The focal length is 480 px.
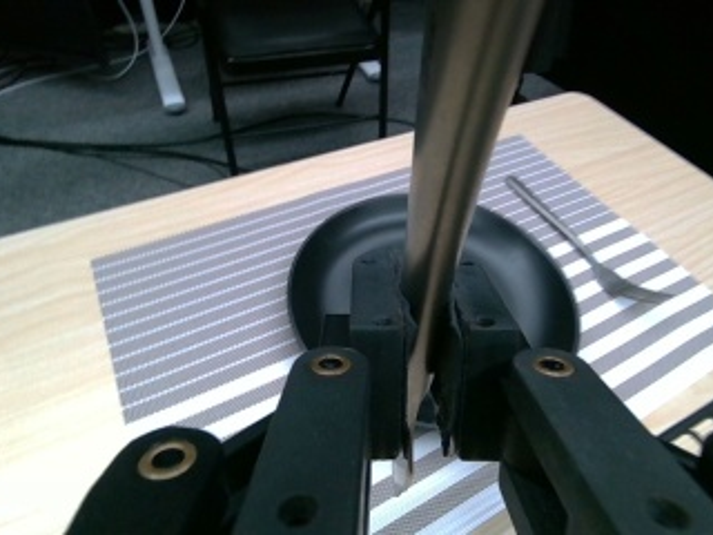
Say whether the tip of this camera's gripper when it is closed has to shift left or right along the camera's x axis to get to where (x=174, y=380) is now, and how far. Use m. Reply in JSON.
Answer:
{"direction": "left", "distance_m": 0.135}

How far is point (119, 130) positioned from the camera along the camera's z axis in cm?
151.7

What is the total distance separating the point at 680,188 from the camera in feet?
1.595

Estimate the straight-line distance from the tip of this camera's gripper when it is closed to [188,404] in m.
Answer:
0.248

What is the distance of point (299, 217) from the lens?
430 mm

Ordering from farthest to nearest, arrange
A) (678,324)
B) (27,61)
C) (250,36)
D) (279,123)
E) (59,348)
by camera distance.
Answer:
(27,61), (279,123), (250,36), (678,324), (59,348)

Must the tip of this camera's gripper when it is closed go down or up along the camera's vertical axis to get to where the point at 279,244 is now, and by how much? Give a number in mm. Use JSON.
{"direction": "up", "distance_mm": 26}

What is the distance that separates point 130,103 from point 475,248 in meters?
1.579

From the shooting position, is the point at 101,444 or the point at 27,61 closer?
the point at 101,444

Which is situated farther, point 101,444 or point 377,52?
point 377,52

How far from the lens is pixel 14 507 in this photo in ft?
0.886

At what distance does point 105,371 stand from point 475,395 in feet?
1.025

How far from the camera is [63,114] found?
1556 millimetres

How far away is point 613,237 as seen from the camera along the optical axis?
433 mm

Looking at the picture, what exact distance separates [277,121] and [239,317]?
1.310 meters

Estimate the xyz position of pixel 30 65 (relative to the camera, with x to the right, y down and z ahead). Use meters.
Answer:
(-1.168, -0.722, 1.749)

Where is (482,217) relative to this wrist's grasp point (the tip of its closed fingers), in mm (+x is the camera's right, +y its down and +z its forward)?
(91, -48, 289)

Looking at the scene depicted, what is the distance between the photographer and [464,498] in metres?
0.281

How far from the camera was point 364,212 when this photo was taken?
40.0 centimetres

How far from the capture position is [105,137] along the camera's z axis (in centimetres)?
149.1

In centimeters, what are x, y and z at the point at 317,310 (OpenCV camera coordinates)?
(-2.8, 3.1, 34.7)

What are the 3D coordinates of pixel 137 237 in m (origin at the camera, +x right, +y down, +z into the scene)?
(-0.183, -0.025, 0.407)

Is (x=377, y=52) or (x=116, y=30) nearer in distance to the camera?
(x=377, y=52)

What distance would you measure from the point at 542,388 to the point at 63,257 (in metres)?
0.414

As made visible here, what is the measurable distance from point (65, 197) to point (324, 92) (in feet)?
2.869

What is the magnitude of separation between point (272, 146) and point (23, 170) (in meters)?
0.695

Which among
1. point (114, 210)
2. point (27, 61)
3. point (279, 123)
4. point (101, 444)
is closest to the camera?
point (101, 444)
